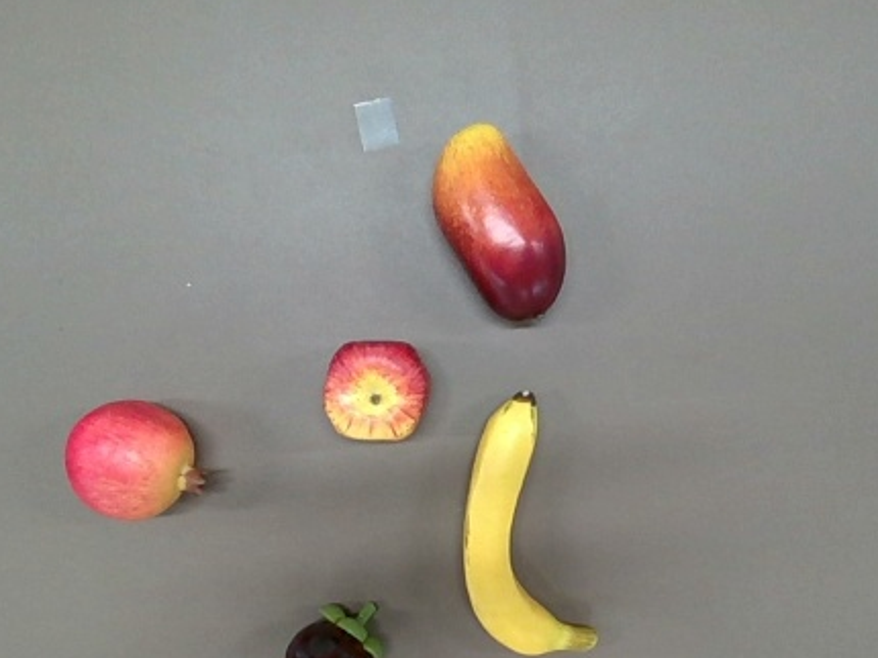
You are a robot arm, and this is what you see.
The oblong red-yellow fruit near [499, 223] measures 6 centimeters across.
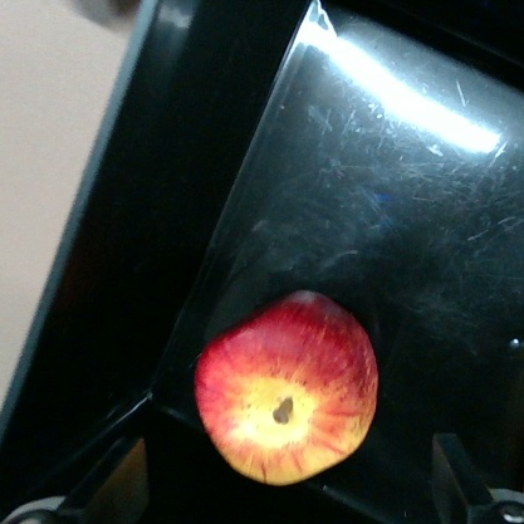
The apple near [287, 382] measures 7 centimeters across.
